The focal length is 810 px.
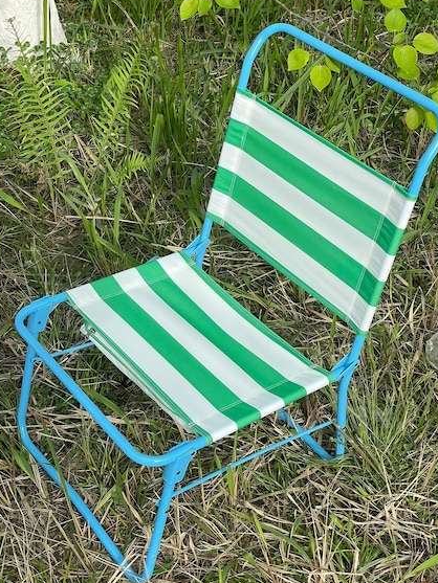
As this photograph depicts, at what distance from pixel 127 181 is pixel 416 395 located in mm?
1134

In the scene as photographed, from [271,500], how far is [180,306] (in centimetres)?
56

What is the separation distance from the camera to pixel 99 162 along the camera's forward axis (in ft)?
8.57

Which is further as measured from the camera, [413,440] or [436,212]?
[436,212]

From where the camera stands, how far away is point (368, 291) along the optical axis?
1.77 meters

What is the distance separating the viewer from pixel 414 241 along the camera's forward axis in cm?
264

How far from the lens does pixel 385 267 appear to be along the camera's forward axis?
1.72m

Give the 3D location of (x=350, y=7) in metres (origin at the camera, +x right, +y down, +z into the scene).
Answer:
(0.52, -1.11, 3.17)

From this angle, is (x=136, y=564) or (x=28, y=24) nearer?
(x=136, y=564)

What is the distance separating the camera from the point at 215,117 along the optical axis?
2756mm

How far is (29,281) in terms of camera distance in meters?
2.44

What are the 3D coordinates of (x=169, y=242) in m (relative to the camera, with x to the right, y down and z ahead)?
(-0.16, -0.16, 2.55)

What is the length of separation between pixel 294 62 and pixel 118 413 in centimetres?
100

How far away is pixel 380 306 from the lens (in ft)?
8.24

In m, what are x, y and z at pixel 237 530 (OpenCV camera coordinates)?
(0.05, 0.60, 2.03)

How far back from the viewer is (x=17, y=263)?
247 cm

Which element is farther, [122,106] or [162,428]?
[122,106]

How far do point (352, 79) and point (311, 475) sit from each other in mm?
1404

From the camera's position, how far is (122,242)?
2.57 meters

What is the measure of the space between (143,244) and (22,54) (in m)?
0.74

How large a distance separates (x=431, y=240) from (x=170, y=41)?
1.21 metres
